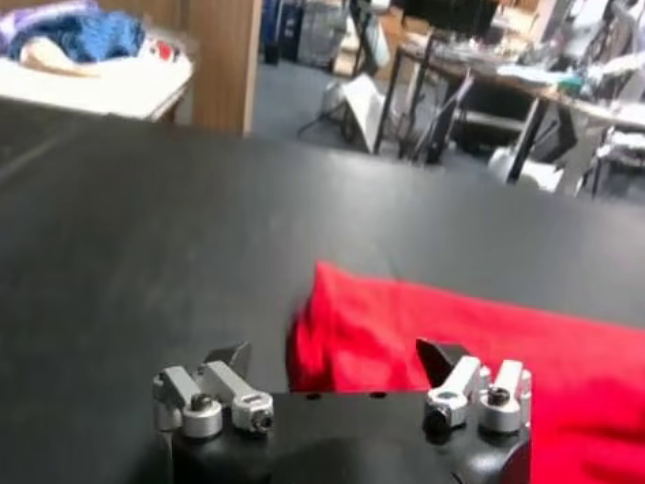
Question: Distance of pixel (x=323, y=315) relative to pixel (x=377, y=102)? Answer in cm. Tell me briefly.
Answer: approx 337 centimetres

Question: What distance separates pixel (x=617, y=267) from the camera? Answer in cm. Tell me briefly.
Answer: 46 centimetres from the camera.

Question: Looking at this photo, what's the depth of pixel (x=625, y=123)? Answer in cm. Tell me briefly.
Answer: It's about 148 centimetres away.

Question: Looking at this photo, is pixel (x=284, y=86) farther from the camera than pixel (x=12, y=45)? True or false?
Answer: true

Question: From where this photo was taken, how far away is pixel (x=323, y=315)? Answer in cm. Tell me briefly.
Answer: The depth is 29 centimetres.

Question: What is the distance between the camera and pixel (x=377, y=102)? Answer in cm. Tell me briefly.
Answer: The depth is 344 centimetres.

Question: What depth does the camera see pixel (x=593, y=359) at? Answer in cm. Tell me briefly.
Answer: Approximately 30 centimetres.

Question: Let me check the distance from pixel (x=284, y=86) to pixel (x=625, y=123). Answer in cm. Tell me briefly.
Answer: That's roughly 369 centimetres.

